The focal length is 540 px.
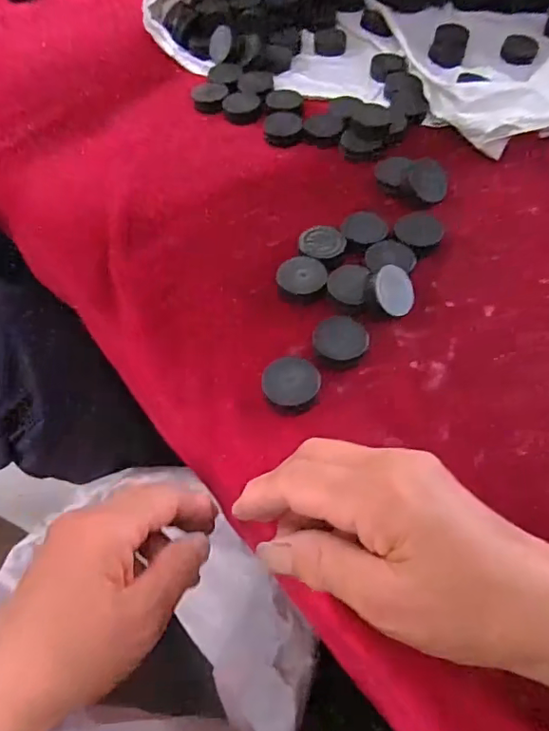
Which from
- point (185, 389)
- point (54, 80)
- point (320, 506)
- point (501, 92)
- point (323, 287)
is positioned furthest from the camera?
point (54, 80)

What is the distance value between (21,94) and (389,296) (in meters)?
0.39

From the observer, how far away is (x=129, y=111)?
0.48m

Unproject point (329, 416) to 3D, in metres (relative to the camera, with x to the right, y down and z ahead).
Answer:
(0.031, 0.029, 0.308)

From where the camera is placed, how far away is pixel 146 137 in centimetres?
46.0

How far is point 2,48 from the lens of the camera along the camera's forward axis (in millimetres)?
543

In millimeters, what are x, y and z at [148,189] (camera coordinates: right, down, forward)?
(-99, -138, 425)

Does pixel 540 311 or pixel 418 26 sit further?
pixel 418 26

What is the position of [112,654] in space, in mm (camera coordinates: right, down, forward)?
(-67, 119, 223)

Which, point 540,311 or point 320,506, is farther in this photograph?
point 540,311

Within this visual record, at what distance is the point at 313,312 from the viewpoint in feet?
1.12

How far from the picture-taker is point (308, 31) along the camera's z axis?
21.37 inches

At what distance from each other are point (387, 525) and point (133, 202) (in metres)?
0.32

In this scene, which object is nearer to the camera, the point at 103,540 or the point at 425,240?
the point at 103,540

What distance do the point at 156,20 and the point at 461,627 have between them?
0.58 meters

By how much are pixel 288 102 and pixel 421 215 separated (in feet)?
0.58

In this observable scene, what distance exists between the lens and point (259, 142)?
450mm

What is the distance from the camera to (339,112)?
45.8 centimetres

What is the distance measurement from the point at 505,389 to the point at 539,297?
0.08 meters

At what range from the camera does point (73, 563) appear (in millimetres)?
226

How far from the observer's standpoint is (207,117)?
0.47m

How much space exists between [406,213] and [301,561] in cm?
26.3

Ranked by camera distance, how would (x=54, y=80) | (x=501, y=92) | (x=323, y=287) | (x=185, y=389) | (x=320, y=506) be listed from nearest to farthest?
(x=320, y=506), (x=185, y=389), (x=323, y=287), (x=501, y=92), (x=54, y=80)
